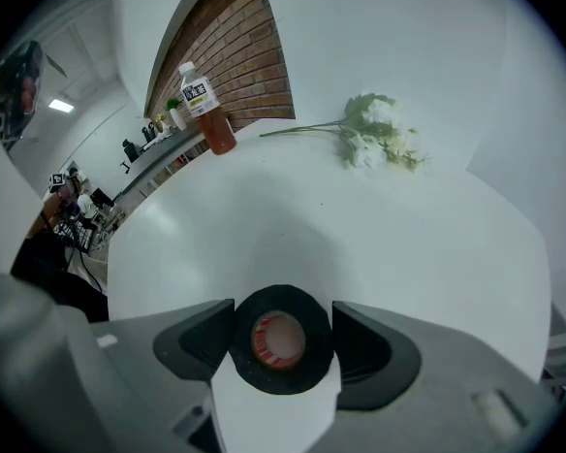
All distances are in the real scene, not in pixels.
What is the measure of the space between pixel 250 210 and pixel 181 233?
12.9 cm

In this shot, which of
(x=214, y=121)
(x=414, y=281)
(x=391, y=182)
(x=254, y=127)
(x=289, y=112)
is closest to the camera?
(x=414, y=281)

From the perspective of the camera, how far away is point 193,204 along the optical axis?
10.27 inches

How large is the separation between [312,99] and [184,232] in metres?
0.424

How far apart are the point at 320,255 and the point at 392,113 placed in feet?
1.025

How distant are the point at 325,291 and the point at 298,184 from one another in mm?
158

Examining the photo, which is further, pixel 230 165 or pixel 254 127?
pixel 254 127

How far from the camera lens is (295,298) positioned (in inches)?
3.05

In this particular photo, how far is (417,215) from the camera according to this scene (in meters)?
0.148

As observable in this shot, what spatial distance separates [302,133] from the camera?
335 mm

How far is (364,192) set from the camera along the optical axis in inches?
7.34

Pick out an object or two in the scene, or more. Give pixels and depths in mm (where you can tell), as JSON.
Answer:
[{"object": "white table", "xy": [413, 237], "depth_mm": 134}, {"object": "red core", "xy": [262, 343]}]

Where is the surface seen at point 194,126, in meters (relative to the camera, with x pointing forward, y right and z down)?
(0.873, -0.644, -0.734)

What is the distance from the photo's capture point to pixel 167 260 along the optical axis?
19.4 cm

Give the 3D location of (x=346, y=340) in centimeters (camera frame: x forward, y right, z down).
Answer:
(5.9, 3.2, 5.8)

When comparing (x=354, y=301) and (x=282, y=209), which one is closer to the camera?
(x=354, y=301)

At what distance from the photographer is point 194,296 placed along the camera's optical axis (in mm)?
151

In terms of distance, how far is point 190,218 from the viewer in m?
0.237
